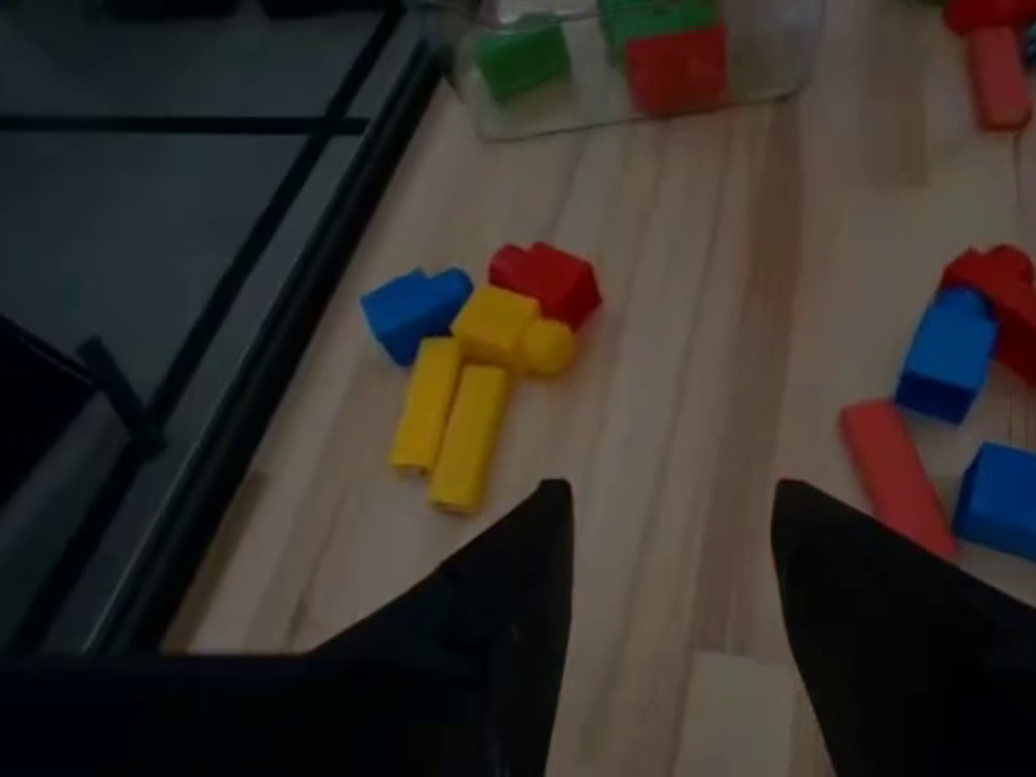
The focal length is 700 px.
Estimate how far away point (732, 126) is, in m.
0.443
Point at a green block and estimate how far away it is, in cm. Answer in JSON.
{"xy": [521, 57], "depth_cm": 47.8}
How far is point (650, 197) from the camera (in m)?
0.424
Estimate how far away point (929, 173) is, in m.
0.396
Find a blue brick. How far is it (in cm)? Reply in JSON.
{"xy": [957, 331], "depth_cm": 30.7}
